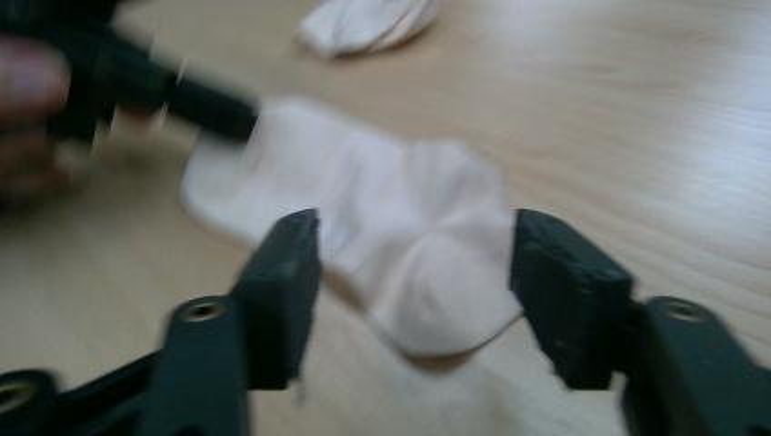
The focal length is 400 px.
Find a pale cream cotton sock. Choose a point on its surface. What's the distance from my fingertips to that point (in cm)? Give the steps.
Where the fingertips would meet: pixel (416, 240), depth ≈ 11.2 cm
Pale cream cotton sock: pixel (350, 26), depth ≈ 28.6 cm
Forward = object depth - fingertip depth = 28.6 - 11.2 = 17.4 cm
Right of the fingertips ≈ -3.4 cm
Down from the fingertips ≈ -14.5 cm
Straight-line distance = √(forward² + right² + down²) = √(17.4² + (-3.4)² + (-14.5)²) = 22.9 cm
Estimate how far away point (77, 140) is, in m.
0.17
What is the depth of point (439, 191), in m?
0.17
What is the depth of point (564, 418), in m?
0.12
